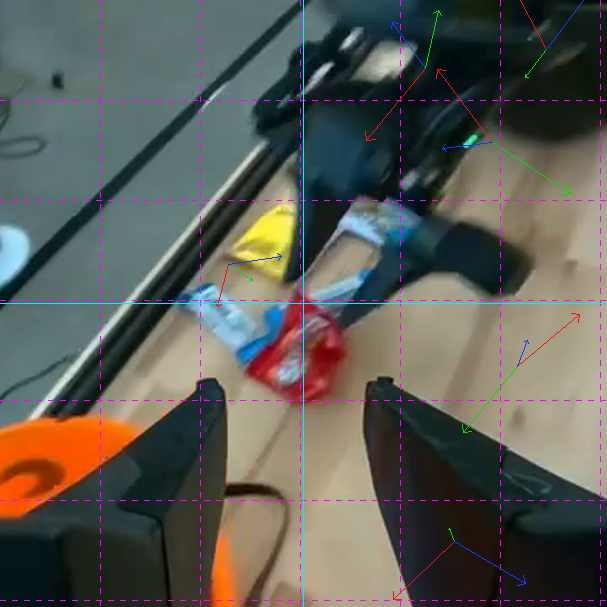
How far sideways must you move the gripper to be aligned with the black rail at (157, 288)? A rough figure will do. Left 9 cm
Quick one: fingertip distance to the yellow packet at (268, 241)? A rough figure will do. Approx. 38 cm
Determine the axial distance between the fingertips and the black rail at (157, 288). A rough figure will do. Approx. 34 cm
